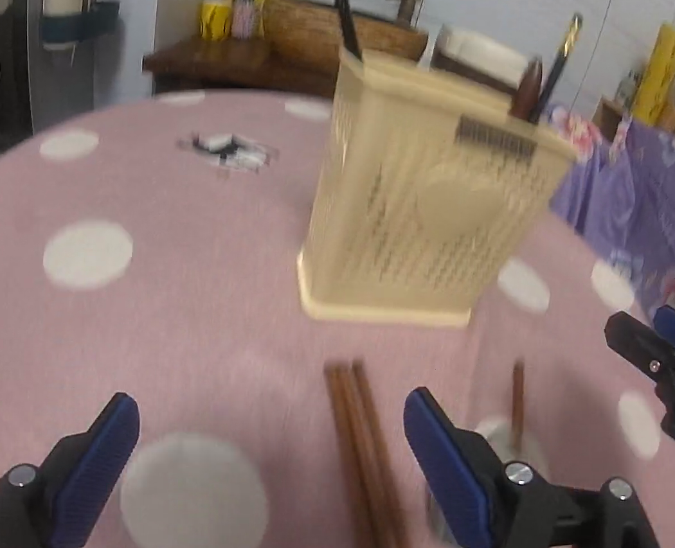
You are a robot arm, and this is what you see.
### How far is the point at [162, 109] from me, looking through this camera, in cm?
The point at [162, 109] sits about 44.9 centimeters away.

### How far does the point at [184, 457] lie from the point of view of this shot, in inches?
Its depth is about 6.6 inches.

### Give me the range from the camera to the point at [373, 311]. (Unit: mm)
About 266 millimeters from the camera.

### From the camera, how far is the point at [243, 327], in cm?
Around 23.6 centimeters.

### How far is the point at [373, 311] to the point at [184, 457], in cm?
That's roughly 15.4 centimeters.

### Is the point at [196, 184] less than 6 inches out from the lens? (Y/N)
N

